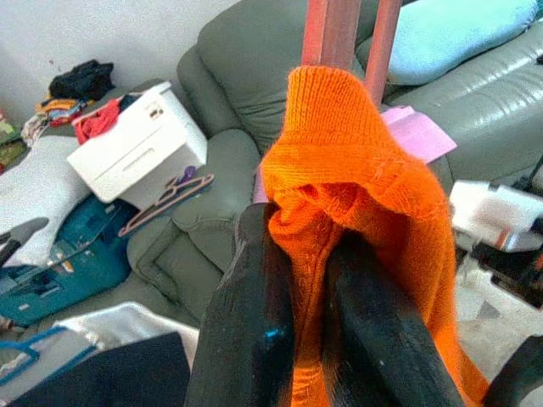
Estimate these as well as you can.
[INFO] distance from camera to the spot at pixel column 461, row 168: 92.0cm
[INFO] lens-to-spot at pixel column 497, row 36 distance: 103.6cm
[INFO] the spot at pixel column 270, row 164 range from camera: 6.9cm
[INFO] the spot at pixel column 270, row 164 / the spot at pixel column 511, row 83 distance: 110.1cm
[INFO] the spot at pixel column 511, row 83 depth beyond the spot at pixel column 430, row 177: 84.6cm
[INFO] nearer item, the spot at pixel column 455, row 131 vs the spot at pixel column 307, row 244: The spot at pixel column 307, row 244
